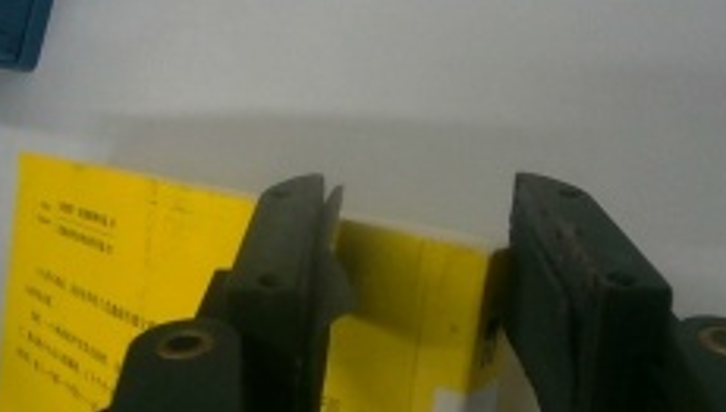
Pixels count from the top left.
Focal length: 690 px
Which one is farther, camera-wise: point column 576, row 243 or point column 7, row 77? point column 7, row 77
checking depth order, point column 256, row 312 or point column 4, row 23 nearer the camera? point column 256, row 312
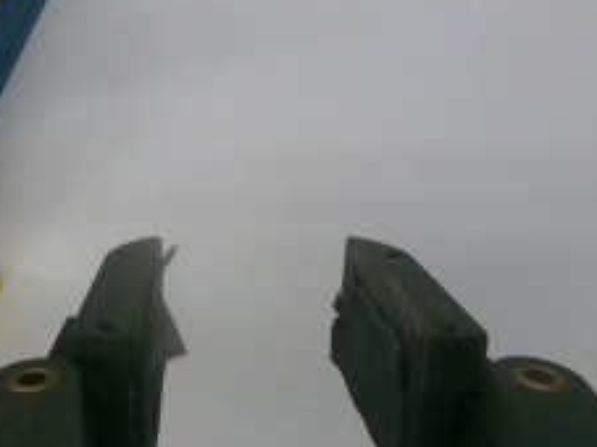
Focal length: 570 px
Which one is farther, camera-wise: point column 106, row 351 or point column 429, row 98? point column 429, row 98
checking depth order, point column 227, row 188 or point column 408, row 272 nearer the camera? point column 408, row 272
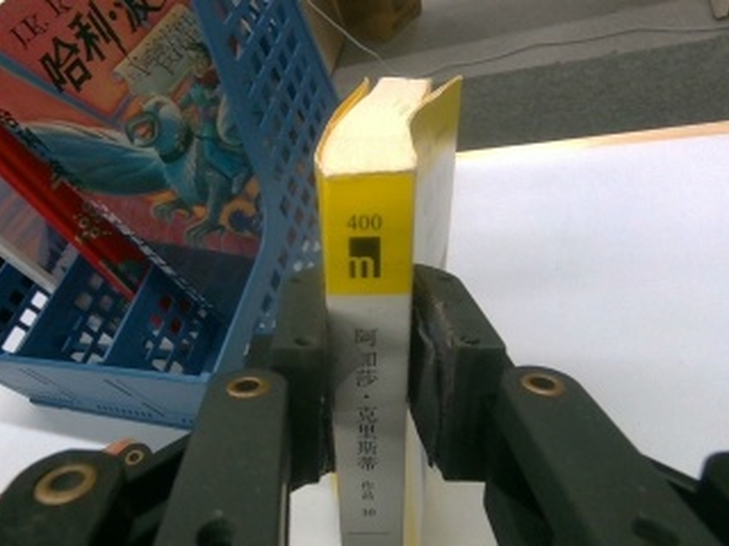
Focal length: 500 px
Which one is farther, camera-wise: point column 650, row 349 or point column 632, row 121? point column 632, row 121
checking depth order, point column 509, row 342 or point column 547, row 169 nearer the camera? point column 509, row 342
